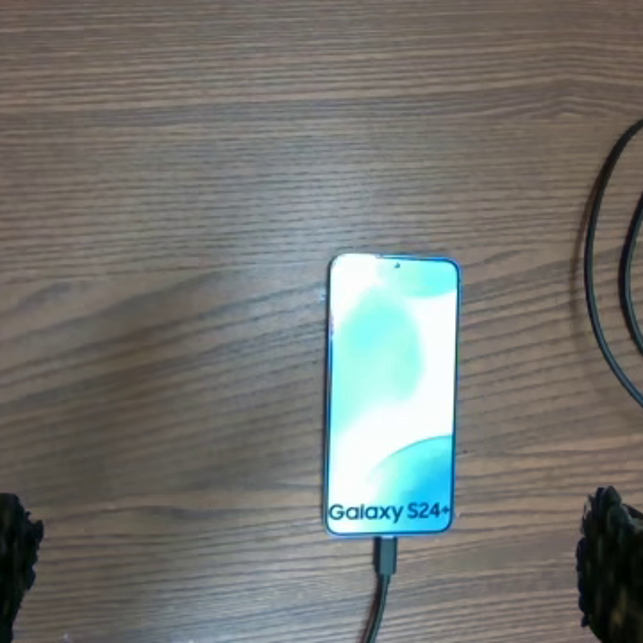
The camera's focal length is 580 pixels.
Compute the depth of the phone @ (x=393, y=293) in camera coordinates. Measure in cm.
Approximately 32.8 centimetres.
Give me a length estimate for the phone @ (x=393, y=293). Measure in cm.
Probably 15.7 centimetres.
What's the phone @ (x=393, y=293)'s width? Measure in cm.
About 7.4 centimetres, judging by the image.
